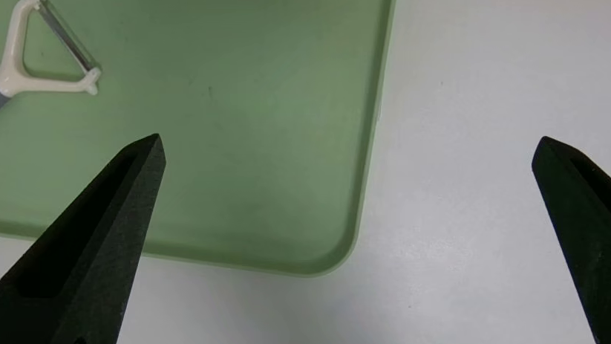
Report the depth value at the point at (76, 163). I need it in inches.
12.8 inches
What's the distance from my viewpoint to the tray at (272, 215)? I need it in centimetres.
33.1 centimetres
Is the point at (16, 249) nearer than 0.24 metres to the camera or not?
No
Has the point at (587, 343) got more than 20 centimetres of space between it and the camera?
Yes
